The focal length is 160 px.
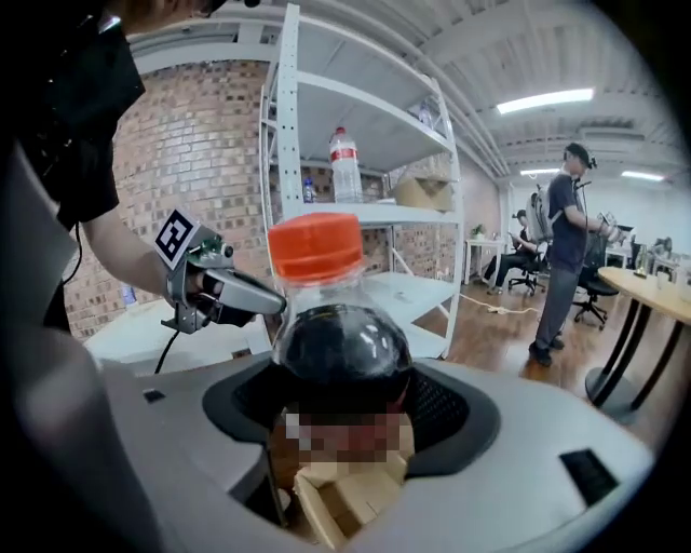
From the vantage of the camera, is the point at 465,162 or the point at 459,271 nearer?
the point at 459,271

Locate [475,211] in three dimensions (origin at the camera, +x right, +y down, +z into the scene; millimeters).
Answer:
(2409, -1150, 2532)

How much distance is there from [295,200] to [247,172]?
0.731 metres

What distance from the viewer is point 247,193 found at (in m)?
0.786

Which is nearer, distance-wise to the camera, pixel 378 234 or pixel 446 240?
pixel 378 234

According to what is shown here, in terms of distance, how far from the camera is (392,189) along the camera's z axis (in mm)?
727

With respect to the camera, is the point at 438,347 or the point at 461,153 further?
the point at 461,153

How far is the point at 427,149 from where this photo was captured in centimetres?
75.2

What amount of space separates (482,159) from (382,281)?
4.175 metres

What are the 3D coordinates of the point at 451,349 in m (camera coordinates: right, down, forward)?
(0.852, 0.641, 1.141)

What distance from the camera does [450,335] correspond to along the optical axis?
1028 millimetres

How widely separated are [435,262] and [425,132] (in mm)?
1577

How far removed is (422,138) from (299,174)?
2.323ft

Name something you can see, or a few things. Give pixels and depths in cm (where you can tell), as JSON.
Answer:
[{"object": "orange-red cap", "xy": [313, 245]}, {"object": "dark cola bottle", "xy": [340, 347], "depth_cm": 7.6}]

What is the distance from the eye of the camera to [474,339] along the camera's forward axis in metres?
1.187

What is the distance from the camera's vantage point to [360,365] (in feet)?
0.245

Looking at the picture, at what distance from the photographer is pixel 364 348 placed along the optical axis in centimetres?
7.7

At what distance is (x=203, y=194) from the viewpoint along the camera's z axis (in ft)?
2.160
